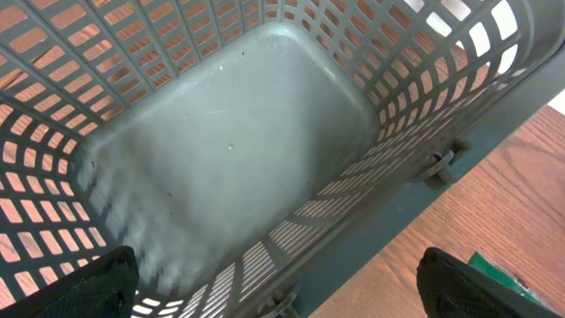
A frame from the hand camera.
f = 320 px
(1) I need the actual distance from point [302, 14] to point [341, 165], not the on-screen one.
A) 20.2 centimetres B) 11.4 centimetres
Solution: A) 20.2 centimetres
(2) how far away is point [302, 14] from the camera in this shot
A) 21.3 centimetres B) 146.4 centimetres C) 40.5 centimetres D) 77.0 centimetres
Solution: C) 40.5 centimetres
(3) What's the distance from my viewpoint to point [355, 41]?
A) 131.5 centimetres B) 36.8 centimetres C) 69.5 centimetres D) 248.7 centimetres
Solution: B) 36.8 centimetres
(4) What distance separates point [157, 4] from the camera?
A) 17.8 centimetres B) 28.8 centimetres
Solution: B) 28.8 centimetres
